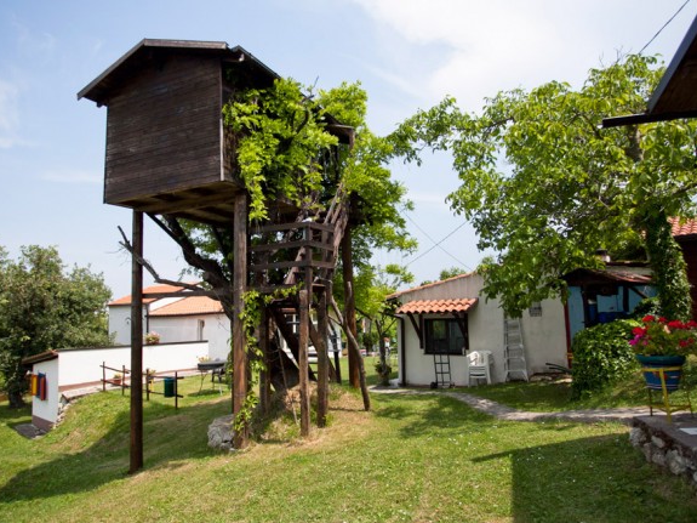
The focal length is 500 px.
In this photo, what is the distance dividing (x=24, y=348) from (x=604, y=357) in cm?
2474

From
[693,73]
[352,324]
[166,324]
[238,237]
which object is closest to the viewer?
[693,73]

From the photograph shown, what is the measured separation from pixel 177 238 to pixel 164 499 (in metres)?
6.74

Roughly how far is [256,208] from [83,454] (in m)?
10.2

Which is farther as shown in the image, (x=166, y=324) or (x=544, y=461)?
(x=166, y=324)

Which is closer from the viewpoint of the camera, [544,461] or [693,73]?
[693,73]

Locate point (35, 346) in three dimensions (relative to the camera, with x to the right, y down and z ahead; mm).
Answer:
(-15339, 4154, 23635)

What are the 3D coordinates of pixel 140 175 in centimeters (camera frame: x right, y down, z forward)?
(-460, -190, 1073)

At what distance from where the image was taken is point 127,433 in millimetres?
15252

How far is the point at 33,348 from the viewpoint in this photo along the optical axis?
2363cm

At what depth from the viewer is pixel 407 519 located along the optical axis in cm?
576

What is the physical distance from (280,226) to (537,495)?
7.02m

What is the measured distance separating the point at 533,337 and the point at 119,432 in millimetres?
13733

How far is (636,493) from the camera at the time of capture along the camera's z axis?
17.4ft

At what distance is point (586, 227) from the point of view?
12245 millimetres

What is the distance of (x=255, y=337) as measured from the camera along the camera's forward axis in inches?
414

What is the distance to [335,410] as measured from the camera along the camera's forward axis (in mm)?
12280

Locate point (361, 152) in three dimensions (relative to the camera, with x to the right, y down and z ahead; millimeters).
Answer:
(310, -2688, 12290)

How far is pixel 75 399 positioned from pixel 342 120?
15375 mm

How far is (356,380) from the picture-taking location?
46.1ft

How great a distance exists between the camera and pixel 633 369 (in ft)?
36.3

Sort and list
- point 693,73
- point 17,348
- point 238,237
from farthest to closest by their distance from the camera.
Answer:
1. point 17,348
2. point 238,237
3. point 693,73

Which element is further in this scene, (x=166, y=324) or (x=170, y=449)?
(x=166, y=324)
